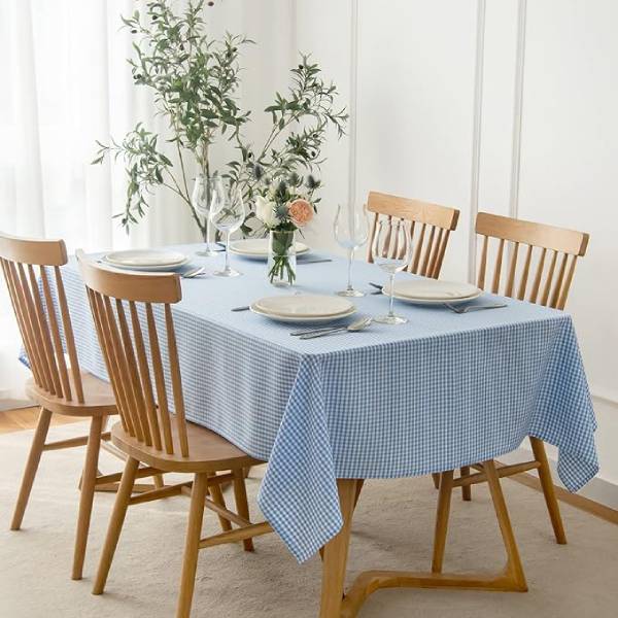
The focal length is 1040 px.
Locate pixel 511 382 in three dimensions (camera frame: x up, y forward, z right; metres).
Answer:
(-0.18, 2.58, 0.50)

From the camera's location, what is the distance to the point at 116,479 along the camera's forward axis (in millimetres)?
3096

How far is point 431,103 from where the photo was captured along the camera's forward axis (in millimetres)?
4176

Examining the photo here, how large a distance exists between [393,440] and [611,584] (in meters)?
0.98

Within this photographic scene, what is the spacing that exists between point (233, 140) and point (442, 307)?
251cm

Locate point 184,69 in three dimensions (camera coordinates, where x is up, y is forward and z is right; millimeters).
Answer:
(1075, 4672, -557)

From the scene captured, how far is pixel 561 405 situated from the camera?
8.87 feet

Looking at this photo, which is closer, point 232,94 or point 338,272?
point 338,272

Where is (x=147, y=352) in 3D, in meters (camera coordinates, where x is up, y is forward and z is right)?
(-0.12, 2.89, -0.45)

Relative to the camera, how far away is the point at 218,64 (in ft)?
15.9

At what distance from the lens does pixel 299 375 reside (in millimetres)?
2254

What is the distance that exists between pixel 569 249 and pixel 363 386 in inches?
38.5

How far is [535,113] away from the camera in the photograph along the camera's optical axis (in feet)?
12.1

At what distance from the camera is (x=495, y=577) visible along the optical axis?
2.89 m

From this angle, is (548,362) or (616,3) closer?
(548,362)

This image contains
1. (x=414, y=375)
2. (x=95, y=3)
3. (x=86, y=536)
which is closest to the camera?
(x=414, y=375)

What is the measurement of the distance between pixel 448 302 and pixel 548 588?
89 centimetres

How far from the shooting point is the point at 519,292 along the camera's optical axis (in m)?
3.19

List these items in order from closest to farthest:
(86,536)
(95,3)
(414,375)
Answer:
(414,375), (86,536), (95,3)

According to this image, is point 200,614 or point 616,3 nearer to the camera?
point 200,614

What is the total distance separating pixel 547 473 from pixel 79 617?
1.42 m

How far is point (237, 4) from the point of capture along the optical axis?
193 inches

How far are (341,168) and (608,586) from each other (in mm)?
2448
